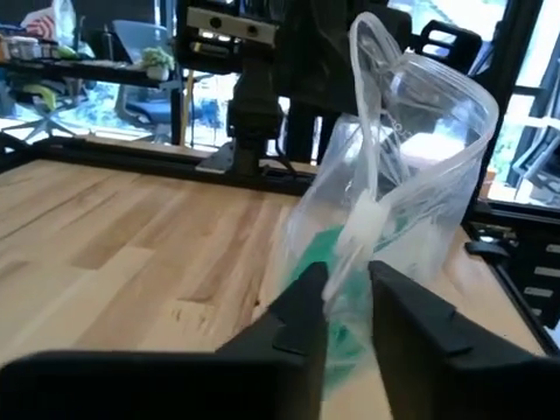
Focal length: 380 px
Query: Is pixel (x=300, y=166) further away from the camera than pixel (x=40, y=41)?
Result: no
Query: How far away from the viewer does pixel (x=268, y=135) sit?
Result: ~62.4 cm
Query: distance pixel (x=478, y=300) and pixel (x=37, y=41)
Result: ~255.0 cm
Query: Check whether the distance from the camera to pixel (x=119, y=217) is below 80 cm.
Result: yes
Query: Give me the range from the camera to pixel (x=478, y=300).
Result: ~42.1 cm
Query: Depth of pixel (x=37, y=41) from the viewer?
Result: ~215.1 cm
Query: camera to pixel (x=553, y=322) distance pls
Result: ~65.6 cm
